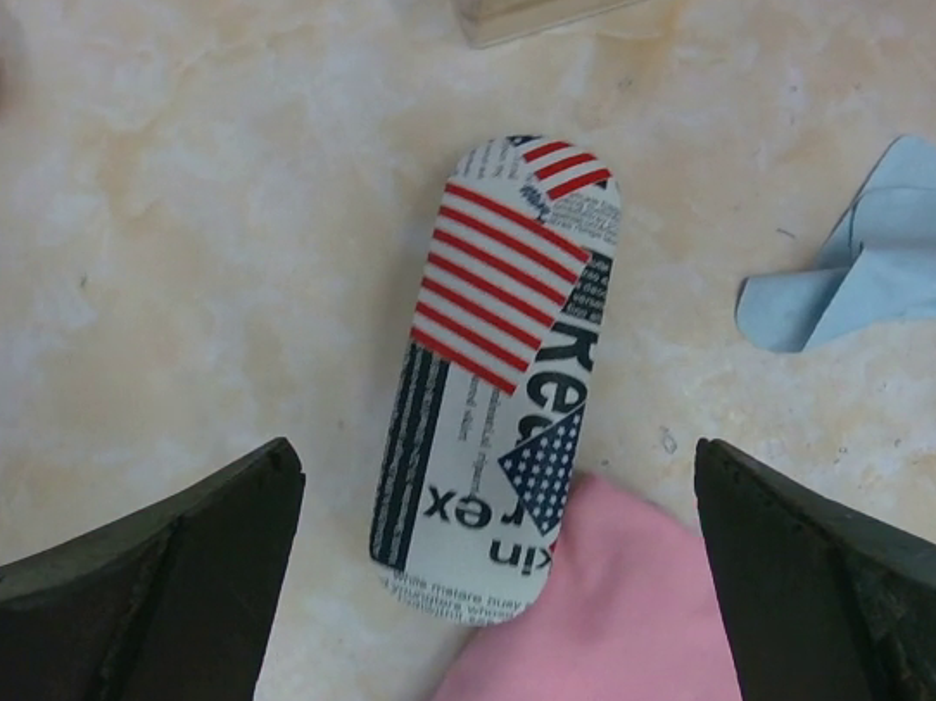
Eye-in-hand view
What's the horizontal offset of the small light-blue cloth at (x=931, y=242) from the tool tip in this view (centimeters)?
15.9 centimeters right
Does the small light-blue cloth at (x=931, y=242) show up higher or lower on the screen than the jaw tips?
higher
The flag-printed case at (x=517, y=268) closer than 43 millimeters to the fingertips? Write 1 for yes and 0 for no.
0
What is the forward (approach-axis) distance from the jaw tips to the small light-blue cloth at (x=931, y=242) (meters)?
0.115 meters
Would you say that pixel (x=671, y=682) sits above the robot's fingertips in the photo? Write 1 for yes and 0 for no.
0
